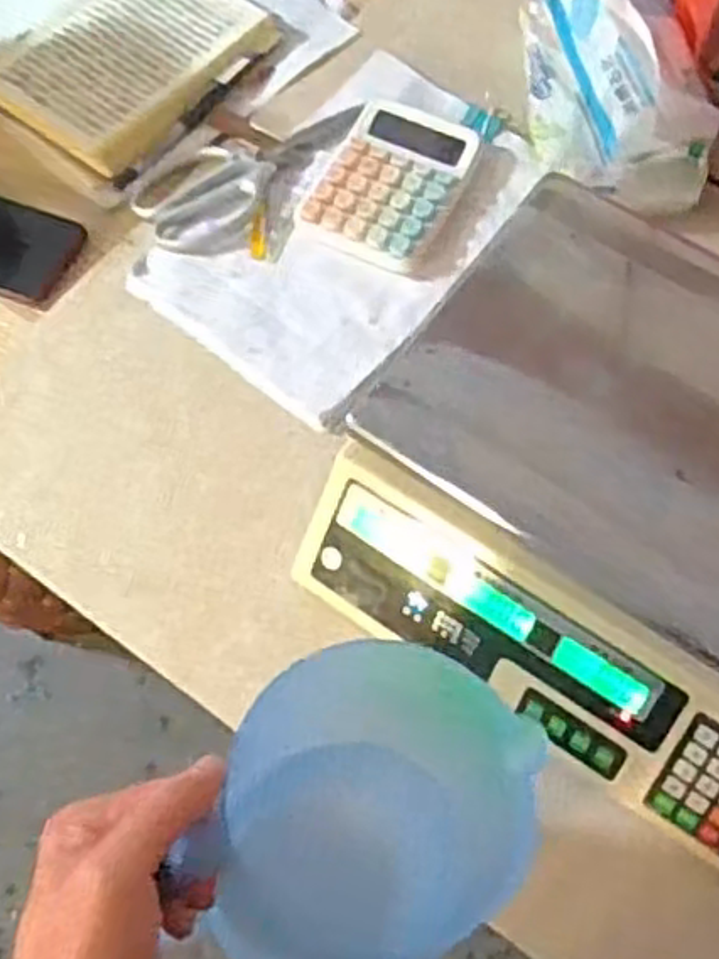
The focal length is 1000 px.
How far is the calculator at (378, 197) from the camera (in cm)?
78.5
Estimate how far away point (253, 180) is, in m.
0.800
